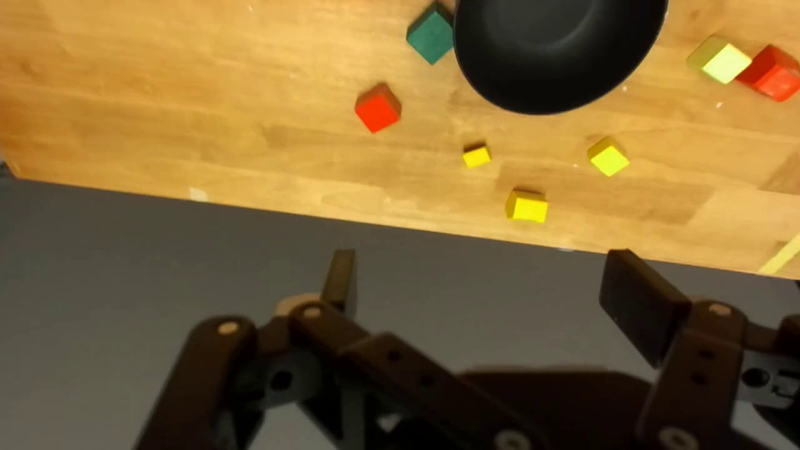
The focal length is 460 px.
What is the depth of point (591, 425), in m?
0.081
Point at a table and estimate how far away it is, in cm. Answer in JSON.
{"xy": [218, 138], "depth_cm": 56.6}
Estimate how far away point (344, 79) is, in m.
0.498
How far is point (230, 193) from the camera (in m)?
0.633
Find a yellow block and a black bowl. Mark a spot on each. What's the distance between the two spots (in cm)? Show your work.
Yellow block: at (526, 208), depth: about 58.1 cm
Black bowl: at (549, 69), depth: about 45.6 cm
Offset in the image plane: about 13.3 cm
Depth offset = 58.1 - 45.6 = 12.5 cm
Total distance = sqrt(offset in the image plane^2 + depth offset^2) = sqrt(13.3^2 + 12.5^2) = 18.3 cm
